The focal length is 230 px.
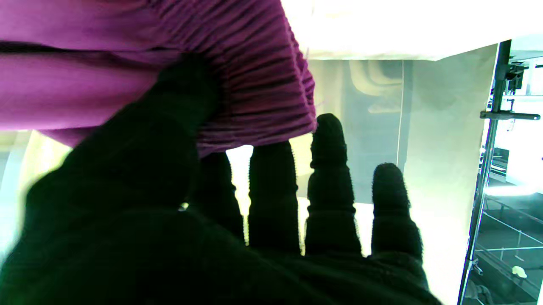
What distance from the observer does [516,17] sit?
11.21 inches

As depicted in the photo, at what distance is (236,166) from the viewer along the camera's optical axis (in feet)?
2.19

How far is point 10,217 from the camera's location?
1.911 ft

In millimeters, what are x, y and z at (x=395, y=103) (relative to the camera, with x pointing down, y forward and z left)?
(-116, 588, -309)

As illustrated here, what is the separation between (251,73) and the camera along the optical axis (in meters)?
0.09

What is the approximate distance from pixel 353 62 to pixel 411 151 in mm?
275

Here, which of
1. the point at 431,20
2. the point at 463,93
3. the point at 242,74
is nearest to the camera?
the point at 242,74

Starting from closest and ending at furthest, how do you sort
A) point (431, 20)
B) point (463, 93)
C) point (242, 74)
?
point (242, 74)
point (431, 20)
point (463, 93)

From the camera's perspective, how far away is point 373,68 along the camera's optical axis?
578 mm

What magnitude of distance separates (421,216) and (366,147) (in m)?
0.25

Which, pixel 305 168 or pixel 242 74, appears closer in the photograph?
pixel 242 74

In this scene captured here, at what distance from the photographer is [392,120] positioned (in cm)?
59.7

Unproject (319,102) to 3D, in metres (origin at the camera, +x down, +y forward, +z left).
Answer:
(-0.123, 0.611, -0.121)

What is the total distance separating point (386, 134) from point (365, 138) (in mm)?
52

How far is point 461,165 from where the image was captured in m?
0.59

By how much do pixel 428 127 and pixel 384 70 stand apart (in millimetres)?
184

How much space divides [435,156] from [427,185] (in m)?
0.08

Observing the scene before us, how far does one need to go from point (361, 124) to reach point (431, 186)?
25.2cm

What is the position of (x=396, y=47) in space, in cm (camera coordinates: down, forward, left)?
(-20.7, 46.9, -24.9)

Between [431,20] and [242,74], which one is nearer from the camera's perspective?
[242,74]

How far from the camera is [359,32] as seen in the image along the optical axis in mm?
377

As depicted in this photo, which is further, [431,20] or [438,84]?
[438,84]

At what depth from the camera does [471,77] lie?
0.55 meters
